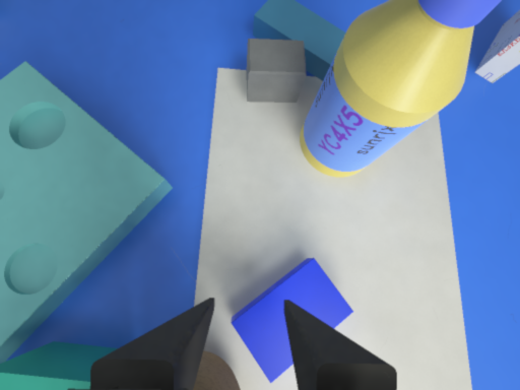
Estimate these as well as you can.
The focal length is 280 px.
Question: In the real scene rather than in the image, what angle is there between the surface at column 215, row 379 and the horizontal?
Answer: 87 deg

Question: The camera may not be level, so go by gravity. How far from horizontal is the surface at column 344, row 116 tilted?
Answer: 90 deg

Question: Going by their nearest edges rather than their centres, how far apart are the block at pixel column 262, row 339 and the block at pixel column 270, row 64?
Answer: 13.7 centimeters

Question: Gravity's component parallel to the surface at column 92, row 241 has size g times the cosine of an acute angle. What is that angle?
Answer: 89 deg

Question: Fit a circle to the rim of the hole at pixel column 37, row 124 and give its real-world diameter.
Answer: 3.9 centimeters

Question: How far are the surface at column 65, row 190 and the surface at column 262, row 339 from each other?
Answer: 17.0 centimeters

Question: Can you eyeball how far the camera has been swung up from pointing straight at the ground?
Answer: 15 deg

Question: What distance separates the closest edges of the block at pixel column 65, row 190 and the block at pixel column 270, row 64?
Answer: 9.9 centimeters

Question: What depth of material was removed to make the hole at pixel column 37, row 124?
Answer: 0.9 centimeters

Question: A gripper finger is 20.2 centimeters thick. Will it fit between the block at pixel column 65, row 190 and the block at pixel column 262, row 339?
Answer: No

